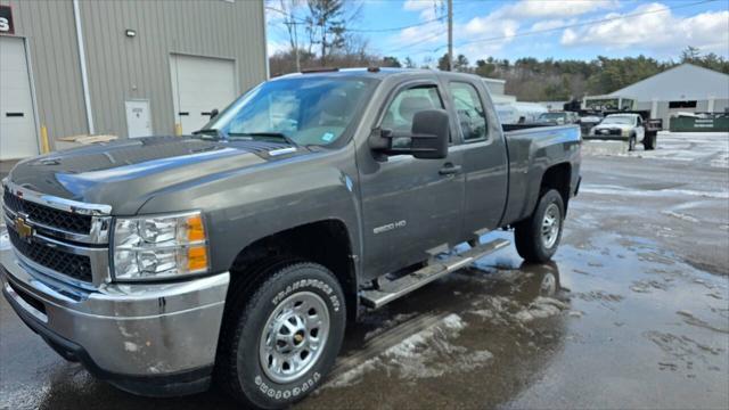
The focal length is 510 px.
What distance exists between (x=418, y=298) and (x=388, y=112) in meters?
1.95

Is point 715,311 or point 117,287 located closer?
point 117,287

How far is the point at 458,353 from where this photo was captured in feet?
12.2

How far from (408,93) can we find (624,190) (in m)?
9.29

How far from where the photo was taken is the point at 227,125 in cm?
399

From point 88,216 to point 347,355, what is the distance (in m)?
2.04

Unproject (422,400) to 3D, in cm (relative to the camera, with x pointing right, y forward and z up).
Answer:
(35, 309, -119)

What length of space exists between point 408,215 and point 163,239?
1.81 metres

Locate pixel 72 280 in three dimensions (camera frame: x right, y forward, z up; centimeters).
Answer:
(-140, 244, -36)

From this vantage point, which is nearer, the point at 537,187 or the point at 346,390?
the point at 346,390

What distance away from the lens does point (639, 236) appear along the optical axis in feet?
23.5

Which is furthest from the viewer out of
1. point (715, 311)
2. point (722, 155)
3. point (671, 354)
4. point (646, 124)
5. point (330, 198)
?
point (646, 124)

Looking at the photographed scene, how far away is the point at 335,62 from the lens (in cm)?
4375

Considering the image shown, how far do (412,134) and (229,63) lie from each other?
17.6 m

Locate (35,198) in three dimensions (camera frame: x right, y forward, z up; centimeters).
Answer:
(-167, 257, 3)

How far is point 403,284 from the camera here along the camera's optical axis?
3746 mm

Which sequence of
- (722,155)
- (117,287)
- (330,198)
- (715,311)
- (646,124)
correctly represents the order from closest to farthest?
(117,287)
(330,198)
(715,311)
(722,155)
(646,124)

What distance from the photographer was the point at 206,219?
2.37m

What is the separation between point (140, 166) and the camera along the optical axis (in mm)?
2609

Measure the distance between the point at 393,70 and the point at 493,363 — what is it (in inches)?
91.4

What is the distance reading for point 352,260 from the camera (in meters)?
3.21

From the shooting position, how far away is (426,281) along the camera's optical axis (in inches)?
151

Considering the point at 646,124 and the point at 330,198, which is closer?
the point at 330,198
